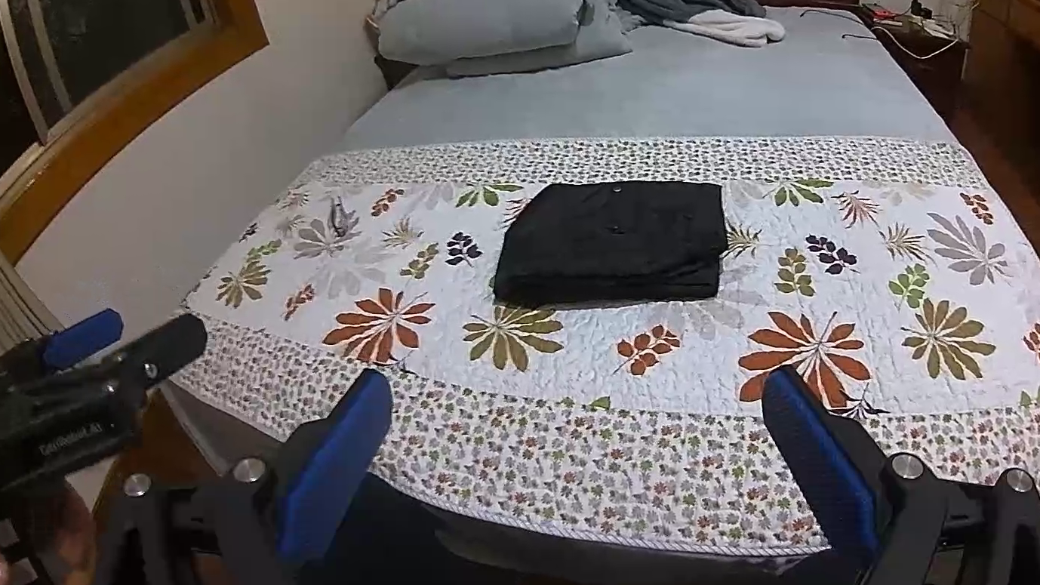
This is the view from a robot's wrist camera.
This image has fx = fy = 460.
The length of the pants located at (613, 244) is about 326 millimeters.
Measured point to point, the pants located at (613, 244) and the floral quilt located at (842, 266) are 344 millimeters apart.
